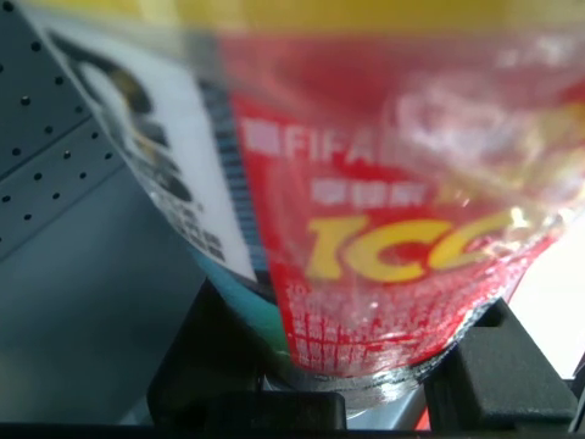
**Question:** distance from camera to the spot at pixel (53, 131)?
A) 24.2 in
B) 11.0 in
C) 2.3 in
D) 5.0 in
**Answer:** B) 11.0 in

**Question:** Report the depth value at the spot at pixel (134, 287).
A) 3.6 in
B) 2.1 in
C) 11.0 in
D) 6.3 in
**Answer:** C) 11.0 in

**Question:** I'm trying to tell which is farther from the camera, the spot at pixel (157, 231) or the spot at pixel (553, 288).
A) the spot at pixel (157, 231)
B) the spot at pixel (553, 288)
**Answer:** B) the spot at pixel (553, 288)

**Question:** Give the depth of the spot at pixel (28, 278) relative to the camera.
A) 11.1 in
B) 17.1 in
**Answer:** A) 11.1 in

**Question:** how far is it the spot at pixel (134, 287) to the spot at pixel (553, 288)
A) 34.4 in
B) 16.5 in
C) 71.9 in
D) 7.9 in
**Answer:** B) 16.5 in

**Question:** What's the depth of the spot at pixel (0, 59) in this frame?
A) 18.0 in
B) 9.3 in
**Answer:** B) 9.3 in

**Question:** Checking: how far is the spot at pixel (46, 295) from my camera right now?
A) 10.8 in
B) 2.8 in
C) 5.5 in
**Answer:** A) 10.8 in

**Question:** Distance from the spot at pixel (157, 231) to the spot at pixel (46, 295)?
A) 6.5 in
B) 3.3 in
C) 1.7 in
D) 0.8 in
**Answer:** B) 3.3 in

